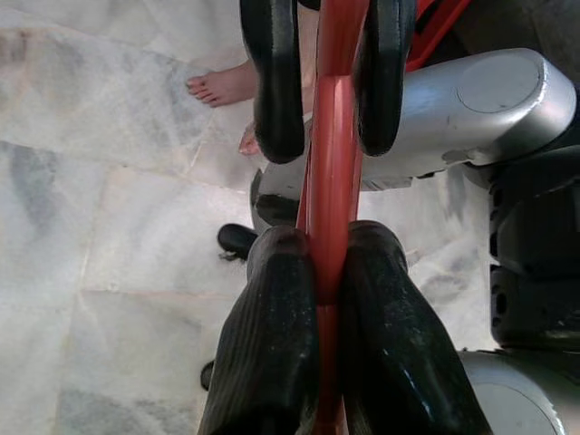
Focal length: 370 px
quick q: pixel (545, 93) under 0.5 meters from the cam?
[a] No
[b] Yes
b

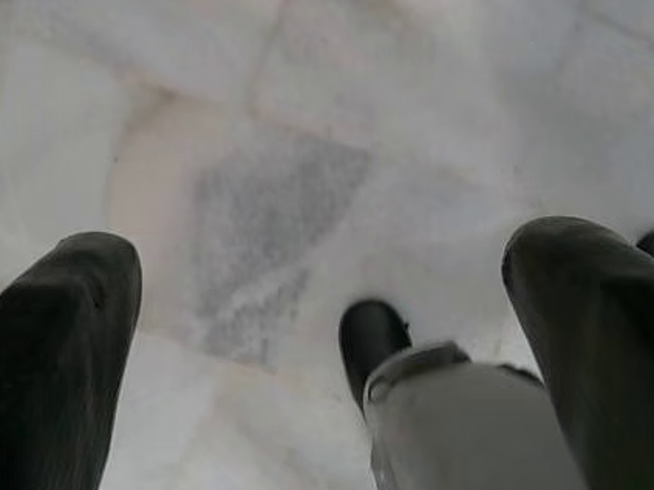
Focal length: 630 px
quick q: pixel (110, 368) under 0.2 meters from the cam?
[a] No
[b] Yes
b

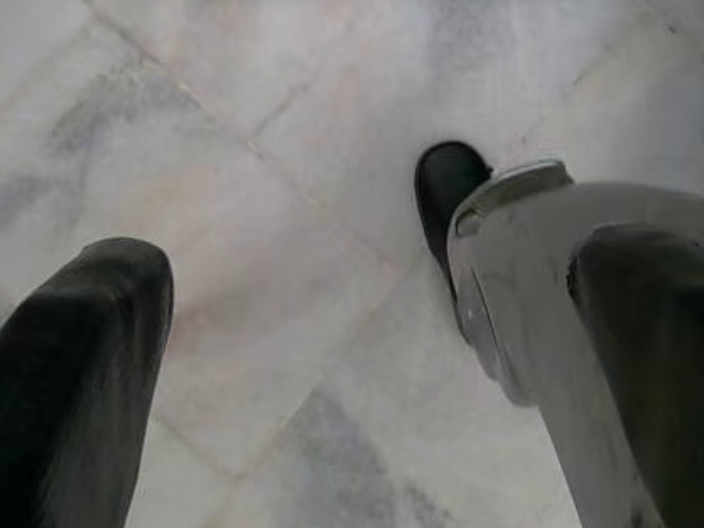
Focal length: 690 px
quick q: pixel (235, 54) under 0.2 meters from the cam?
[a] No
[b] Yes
a

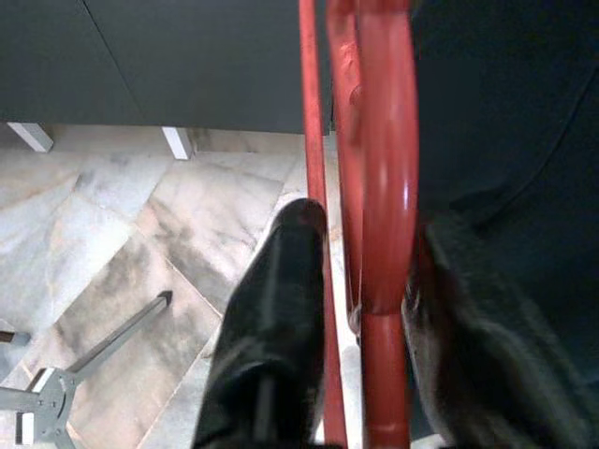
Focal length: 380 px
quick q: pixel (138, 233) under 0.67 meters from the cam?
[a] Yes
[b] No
b

